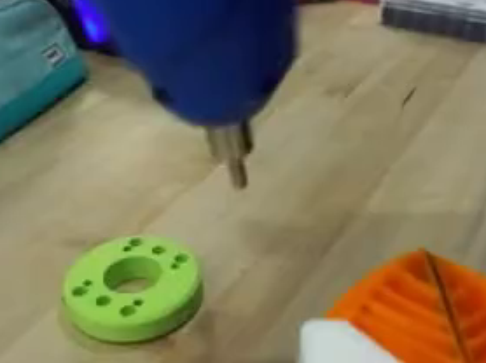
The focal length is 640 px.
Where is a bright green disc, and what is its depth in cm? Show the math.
Pixel: (131, 281)
Edge pixels: (63, 288), (201, 288)
Span in pixels = 201 - 63 = 138 px
Actual span ≈ 8.7 cm
Depth = focal length * actual span / span in pixels = 640 * 8.7 / 138 = 40.3 cm
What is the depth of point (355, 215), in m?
0.503
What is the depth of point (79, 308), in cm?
39.1
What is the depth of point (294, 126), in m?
0.621
